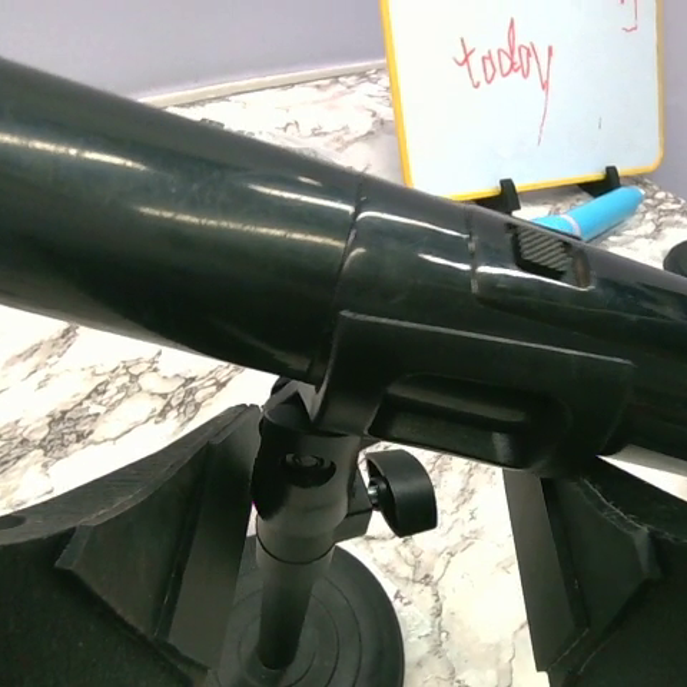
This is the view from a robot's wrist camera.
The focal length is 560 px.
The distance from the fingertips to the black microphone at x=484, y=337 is 7.4 centimetres.
